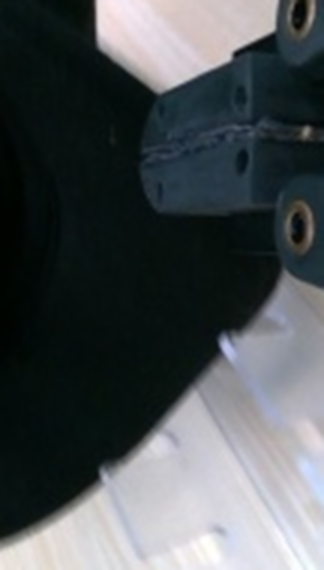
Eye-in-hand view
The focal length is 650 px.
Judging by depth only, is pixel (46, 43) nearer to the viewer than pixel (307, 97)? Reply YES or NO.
NO.
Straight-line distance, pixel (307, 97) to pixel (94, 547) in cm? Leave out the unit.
28.7
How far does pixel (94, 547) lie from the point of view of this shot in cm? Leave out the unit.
32.2
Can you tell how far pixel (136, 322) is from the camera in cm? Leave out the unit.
17.8
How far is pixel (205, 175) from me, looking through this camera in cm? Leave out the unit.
9.1
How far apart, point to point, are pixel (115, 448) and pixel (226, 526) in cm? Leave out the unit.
8.7
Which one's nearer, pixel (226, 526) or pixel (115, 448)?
pixel (115, 448)
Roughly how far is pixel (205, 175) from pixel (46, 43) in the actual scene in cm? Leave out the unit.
6.2
